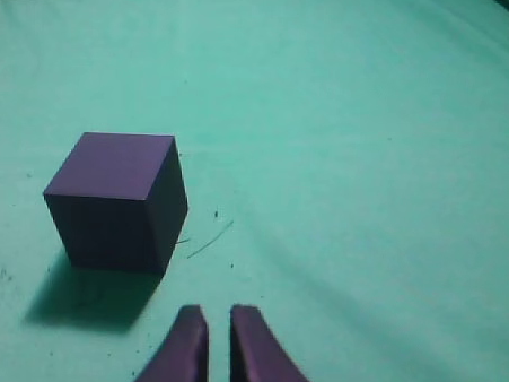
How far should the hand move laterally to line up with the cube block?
Left: 4.5 centimetres
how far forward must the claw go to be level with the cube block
15.1 centimetres
